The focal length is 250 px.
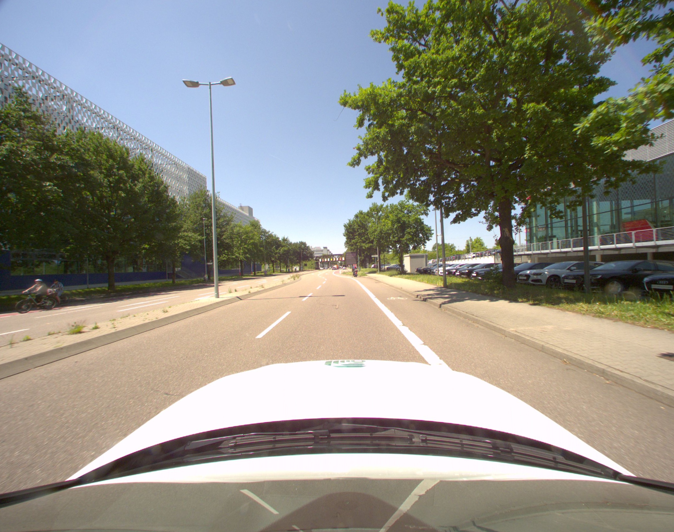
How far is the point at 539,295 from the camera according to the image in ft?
28.5

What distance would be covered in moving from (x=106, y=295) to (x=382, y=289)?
2796 centimetres

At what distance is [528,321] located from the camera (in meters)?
5.77

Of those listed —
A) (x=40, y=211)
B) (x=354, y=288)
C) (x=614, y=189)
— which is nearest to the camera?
(x=614, y=189)

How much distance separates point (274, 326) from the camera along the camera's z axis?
6.52 m

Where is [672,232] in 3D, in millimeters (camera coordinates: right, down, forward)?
(23929, -2256, 18251)

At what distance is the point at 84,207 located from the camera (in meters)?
23.1

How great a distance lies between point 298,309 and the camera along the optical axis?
9067 millimetres

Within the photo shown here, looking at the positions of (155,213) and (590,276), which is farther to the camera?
(155,213)

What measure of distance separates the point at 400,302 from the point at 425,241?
1938cm

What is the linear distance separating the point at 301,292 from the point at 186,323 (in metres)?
8.77

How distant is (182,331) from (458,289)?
11.8m

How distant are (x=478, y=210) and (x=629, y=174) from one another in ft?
23.9

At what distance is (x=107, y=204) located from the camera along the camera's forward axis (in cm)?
2581

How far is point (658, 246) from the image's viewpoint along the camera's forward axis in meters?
20.5

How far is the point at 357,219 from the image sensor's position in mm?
50191

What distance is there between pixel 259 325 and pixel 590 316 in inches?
312

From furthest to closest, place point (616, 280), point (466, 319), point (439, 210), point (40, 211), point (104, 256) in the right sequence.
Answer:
point (104, 256) > point (40, 211) > point (439, 210) > point (616, 280) > point (466, 319)

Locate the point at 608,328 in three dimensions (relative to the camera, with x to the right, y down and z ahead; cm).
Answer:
(511, 122, 484)

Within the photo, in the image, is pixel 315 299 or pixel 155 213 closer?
pixel 315 299

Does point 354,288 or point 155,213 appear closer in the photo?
point 354,288

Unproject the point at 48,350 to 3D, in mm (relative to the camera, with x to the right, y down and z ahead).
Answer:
(-5117, 1479, 4404)

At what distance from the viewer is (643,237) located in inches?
783
